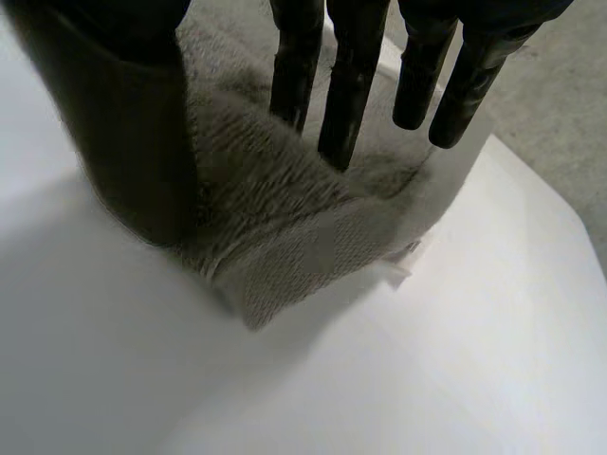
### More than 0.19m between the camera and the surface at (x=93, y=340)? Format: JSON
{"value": false}

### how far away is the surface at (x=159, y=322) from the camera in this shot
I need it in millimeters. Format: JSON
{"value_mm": 112}

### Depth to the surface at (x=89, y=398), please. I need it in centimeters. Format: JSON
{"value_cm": 9.3}

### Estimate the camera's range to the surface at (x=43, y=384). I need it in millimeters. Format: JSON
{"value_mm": 91}

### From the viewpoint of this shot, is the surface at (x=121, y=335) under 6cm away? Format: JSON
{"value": false}

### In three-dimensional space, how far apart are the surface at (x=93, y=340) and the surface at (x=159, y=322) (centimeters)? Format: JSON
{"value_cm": 1.8}

